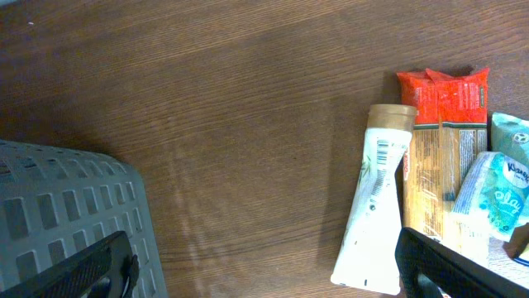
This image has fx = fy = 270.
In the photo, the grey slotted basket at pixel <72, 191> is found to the left of the gripper.
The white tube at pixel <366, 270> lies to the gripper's right.
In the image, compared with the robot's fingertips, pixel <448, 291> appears lower.
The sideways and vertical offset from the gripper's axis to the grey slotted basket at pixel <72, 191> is 160 millimeters left and 56 millimeters down.
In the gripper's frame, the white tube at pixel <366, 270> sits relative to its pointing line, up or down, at 188 millimeters down.
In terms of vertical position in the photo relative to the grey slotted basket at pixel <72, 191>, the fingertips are further down.
